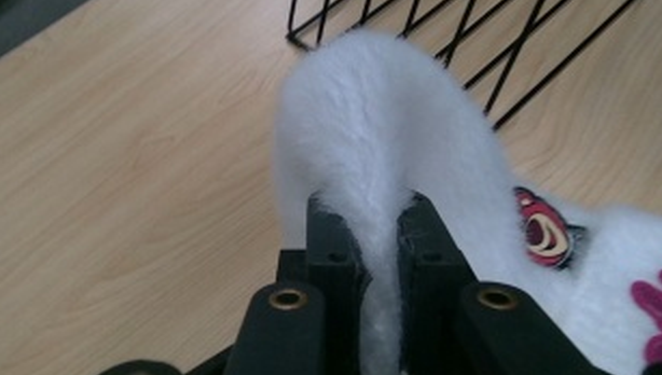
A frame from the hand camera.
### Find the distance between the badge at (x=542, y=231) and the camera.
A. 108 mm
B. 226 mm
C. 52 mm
B.

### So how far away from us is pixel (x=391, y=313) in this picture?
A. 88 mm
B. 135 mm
A.

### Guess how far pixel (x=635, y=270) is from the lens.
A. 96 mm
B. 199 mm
B.

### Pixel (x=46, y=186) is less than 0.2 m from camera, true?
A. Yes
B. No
B.

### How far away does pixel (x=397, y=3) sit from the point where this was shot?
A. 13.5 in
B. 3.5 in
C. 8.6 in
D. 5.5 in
A.

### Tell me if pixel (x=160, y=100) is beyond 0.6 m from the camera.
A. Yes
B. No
B.

